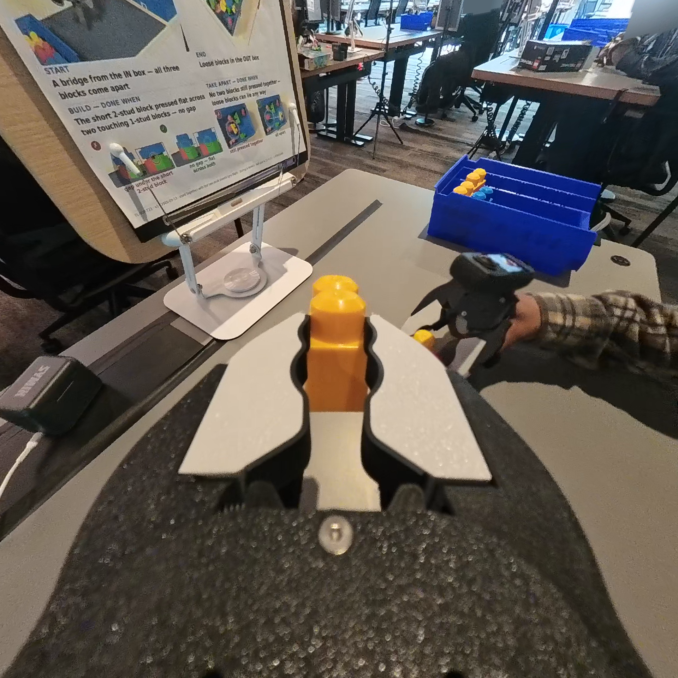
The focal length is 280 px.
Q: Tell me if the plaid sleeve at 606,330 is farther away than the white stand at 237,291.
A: no
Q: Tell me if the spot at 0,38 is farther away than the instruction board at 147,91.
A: no
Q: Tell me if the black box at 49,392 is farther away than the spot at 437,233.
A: no
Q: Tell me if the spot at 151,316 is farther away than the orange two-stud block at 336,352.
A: yes
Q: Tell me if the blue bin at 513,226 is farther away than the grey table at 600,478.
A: yes
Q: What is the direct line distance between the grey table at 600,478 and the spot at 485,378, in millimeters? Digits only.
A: 157
